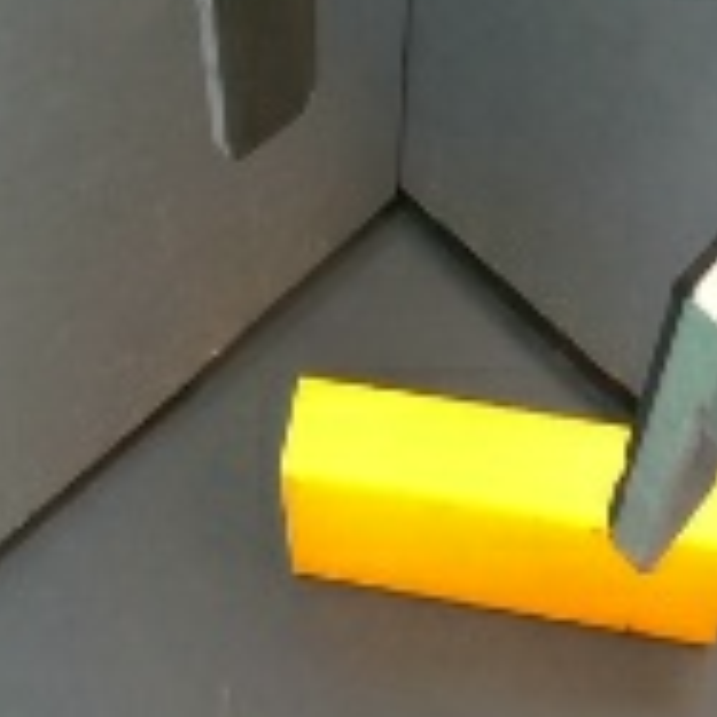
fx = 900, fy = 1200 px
Comparing the surface at 702,295 and the surface at 484,570, the more distant object is the surface at 484,570.
The z-distance from the camera to the surface at 369,243 is 41.1 centimetres.
Looking at the surface at 404,20 and the surface at 404,496, the camera sits closer to the surface at 404,496.
